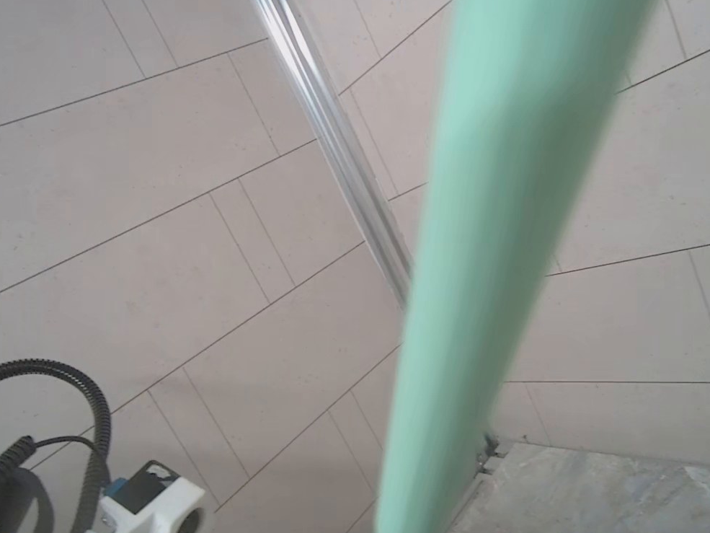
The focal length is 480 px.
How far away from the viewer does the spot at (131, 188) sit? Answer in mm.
492
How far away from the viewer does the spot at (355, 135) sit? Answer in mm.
605
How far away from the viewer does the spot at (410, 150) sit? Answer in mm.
553
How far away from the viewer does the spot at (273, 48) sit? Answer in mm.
604
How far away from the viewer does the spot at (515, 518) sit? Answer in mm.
510
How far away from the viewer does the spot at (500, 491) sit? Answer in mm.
560
